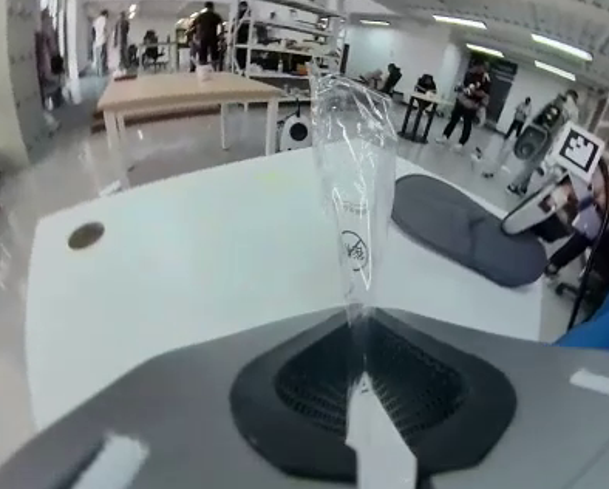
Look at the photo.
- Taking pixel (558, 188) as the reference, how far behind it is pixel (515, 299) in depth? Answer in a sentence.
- The range offset of pixel (515, 299) beyond pixel (558, 188) is 0.07 m.
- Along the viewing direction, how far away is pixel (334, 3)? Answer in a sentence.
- Along the camera's viewing axis, pixel (334, 3) is 2.96 m out.
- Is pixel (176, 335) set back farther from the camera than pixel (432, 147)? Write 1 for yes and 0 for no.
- 0
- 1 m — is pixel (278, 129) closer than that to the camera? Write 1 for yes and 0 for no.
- 0
